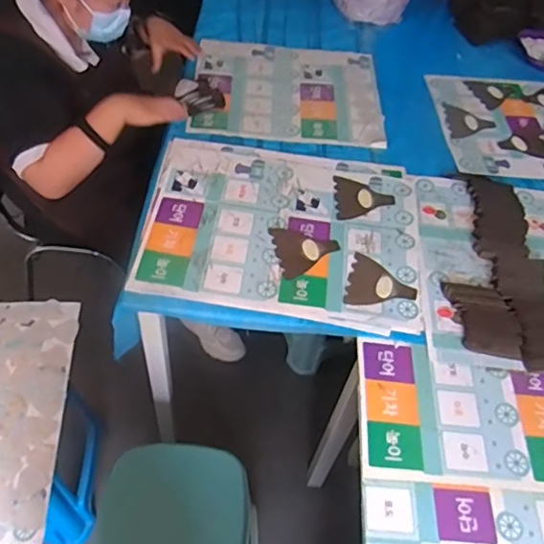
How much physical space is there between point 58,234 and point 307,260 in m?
0.721

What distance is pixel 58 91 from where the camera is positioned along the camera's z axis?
1192mm

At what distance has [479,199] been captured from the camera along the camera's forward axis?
1.157 metres

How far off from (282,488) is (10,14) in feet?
4.645

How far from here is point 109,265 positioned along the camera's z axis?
1.472m

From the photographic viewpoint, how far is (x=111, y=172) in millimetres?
1382

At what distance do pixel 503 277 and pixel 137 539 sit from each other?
2.702ft

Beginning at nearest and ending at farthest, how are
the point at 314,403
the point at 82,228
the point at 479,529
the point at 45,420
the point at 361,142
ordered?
the point at 479,529
the point at 45,420
the point at 361,142
the point at 82,228
the point at 314,403

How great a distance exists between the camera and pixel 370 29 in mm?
1538

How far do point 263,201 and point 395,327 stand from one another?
366 mm

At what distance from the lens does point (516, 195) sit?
1182mm

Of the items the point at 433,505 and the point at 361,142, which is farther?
the point at 361,142

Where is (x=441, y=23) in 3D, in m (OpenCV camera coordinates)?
(0.486, -0.715, 1.589)

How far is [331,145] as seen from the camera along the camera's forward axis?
1.250 m

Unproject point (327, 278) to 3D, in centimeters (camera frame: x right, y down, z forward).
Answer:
(10.1, 1.1, 101.7)

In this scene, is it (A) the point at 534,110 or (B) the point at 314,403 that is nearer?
(A) the point at 534,110

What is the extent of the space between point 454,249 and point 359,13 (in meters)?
0.825

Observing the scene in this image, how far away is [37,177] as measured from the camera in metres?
1.123

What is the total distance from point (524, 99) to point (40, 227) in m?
1.256

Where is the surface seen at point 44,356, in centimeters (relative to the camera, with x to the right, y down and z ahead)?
(-49.8, 18.6, 121.0)

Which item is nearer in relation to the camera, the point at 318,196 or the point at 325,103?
the point at 318,196

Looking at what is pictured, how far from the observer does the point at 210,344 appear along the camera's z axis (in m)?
1.685

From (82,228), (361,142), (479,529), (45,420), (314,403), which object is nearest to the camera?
(479,529)
